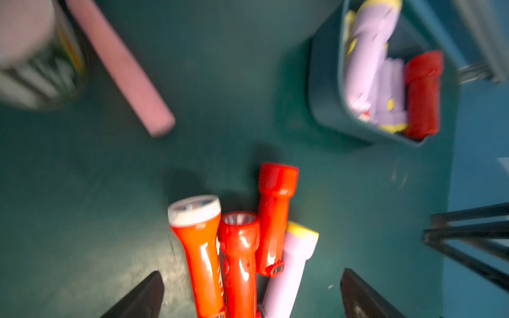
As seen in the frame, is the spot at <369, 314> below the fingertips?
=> Yes.
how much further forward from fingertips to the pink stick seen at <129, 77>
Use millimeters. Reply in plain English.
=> Along the tool axis, the pink stick seen at <129, 77> sits beyond the tool tip by 104mm.
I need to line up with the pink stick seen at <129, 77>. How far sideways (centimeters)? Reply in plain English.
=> The lateral move that lines the hand up with the pink stick seen at <129, 77> is 10.3cm to the left.
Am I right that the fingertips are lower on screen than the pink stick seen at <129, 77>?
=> Yes.
